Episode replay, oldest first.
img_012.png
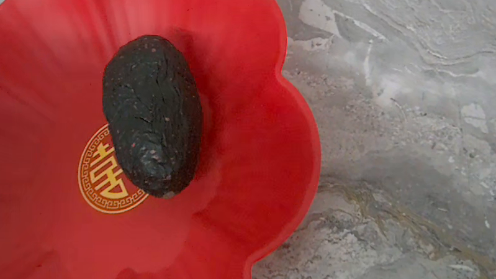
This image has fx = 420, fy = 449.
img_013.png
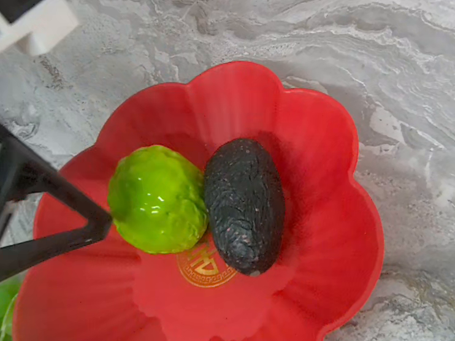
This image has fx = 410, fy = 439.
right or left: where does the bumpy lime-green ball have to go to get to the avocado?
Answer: right
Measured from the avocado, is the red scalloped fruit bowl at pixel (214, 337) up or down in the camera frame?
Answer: down
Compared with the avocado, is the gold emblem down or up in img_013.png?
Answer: down
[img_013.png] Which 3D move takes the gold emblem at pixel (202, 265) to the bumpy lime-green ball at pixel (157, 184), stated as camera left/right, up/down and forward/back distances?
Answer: left: 2.4 cm, up: 6.0 cm, back: 3.2 cm
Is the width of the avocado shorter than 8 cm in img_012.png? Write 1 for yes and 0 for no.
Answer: 1
